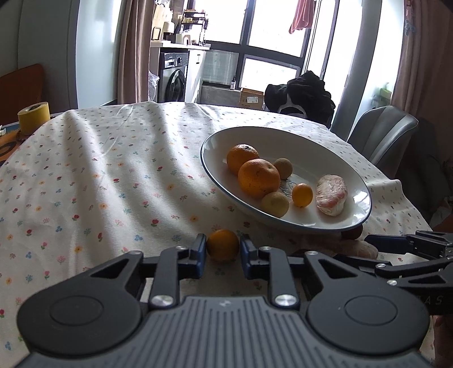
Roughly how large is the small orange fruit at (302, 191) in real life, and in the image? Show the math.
Physical size ~ 2.6 cm
Edges: (302, 183), (302, 207)
Size in the image = 207 - 183 = 24 px
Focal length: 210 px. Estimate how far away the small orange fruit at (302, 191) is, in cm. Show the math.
Depth = focal length * physical size / size in the image = 210 * 2.6 / 24 = 22.8 cm
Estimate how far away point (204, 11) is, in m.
1.997
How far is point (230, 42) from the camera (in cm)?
232.5
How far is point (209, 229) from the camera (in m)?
0.185
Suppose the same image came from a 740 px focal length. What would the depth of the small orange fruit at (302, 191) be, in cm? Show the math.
Depth = focal length * physical size / size in the image = 740 * 2.6 / 24 = 80.2 cm
